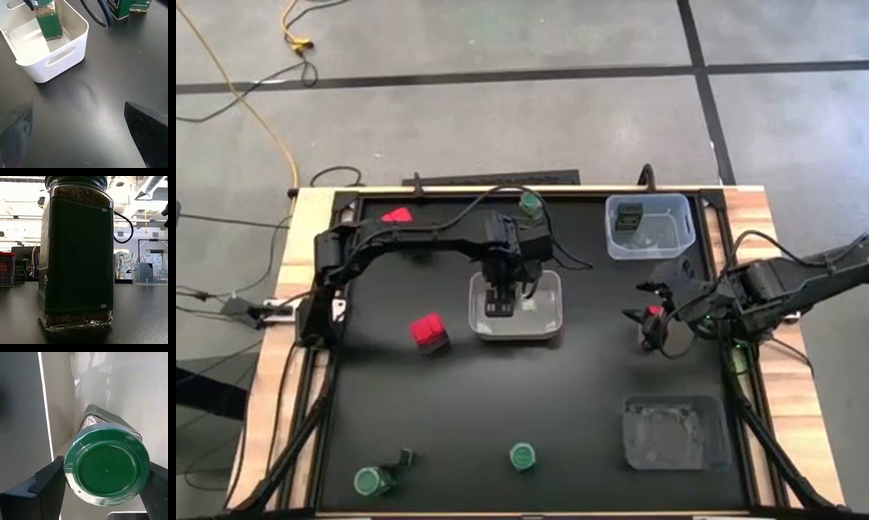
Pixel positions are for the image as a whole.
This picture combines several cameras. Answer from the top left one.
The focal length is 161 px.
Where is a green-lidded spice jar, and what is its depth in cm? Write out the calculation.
Position in the image: (46, 16)
Edges: (35, 15), (57, 11)
Size in the image = sqrt((57 - 35)**2 + (15 - 11)**2) = 22 px
True size ~ 4.3 cm
Depth = focal length * true size / size in the image = 161 * 4.3 / 22 = 31.5 cm
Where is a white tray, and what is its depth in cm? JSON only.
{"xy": [53, 63], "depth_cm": 28.2}
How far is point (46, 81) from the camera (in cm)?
32.2
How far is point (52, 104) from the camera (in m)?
0.30
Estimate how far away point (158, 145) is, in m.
0.07
